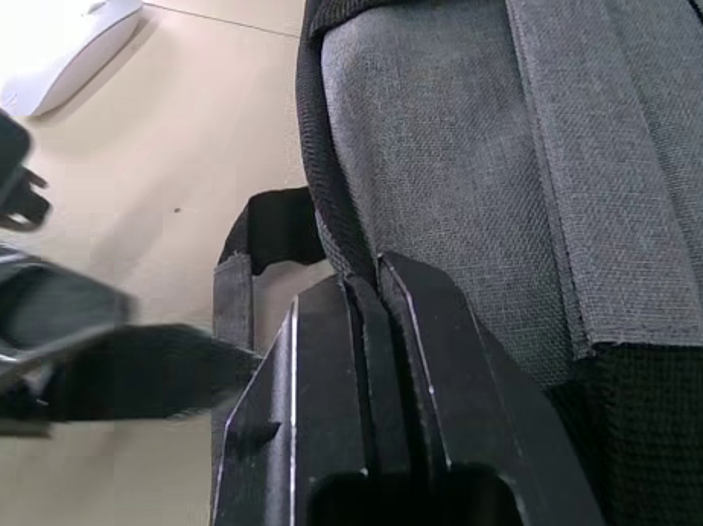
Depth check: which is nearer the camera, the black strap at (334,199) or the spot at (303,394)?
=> spot at (303,394)
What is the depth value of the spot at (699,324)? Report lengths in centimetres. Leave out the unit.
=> 8.4
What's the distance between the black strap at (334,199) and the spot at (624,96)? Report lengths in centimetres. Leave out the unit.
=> 5.6
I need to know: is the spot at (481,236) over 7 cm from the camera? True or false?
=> true
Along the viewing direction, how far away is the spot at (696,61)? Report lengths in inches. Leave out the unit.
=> 4.7
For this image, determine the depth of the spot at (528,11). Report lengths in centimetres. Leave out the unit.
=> 12.2
